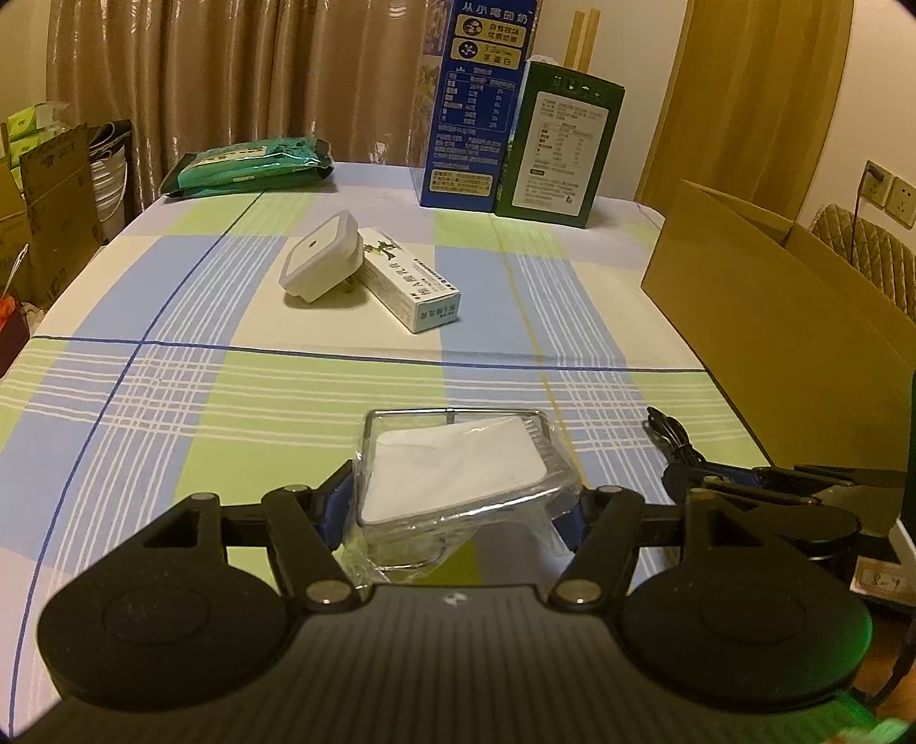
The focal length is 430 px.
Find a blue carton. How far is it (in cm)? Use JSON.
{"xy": [476, 115], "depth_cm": 40.8}
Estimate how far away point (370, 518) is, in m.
0.110
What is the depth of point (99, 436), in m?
0.177
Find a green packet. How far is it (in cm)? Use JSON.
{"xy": [247, 163], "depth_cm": 42.3}
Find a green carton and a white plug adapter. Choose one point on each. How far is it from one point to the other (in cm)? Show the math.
Green carton: pixel (556, 143), depth: about 43.2 cm
White plug adapter: pixel (321, 264), depth: about 27.0 cm
Difference across the image: about 27.6 cm
Depth difference = 43.2 - 27.0 = 16.2 cm
Straight-line distance = sqrt(difference across the image^2 + depth difference^2) = sqrt(27.6^2 + 16.2^2) = 32.0 cm
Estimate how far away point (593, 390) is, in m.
0.279
